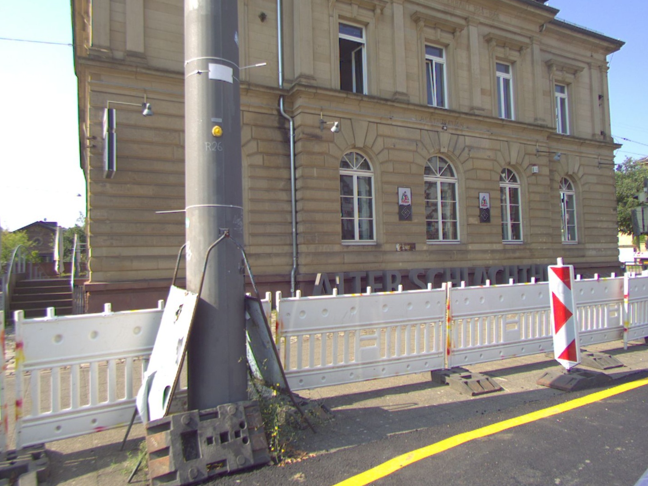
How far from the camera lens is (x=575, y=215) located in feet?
64.6

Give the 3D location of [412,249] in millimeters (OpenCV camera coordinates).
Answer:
(2722, 180, 14068)

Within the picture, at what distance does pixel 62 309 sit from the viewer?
1018 centimetres

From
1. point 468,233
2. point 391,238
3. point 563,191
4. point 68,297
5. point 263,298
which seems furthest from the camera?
point 563,191

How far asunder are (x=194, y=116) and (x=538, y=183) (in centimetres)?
1628

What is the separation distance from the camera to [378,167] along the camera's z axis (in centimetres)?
1372

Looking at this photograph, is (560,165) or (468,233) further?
(560,165)

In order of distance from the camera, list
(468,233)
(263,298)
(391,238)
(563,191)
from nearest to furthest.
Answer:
1. (263,298)
2. (391,238)
3. (468,233)
4. (563,191)

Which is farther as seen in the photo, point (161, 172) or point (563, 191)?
point (563, 191)

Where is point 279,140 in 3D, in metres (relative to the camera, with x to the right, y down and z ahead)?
(-1.24, -2.76, 12.54)

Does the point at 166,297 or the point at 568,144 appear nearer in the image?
the point at 166,297

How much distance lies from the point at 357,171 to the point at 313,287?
3.68m

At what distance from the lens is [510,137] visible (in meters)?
16.4

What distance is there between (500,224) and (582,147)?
6384 mm

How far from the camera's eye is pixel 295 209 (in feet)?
41.3

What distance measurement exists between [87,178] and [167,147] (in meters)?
1.98

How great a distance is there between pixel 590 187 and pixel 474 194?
7.22m

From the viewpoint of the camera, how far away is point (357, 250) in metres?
13.1

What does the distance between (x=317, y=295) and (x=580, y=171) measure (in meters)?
13.6

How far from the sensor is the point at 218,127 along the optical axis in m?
3.41

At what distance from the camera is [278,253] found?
12.4 meters

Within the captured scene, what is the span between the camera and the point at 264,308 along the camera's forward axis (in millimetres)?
11605

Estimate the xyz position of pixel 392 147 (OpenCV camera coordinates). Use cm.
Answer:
(208, -280, 1388)
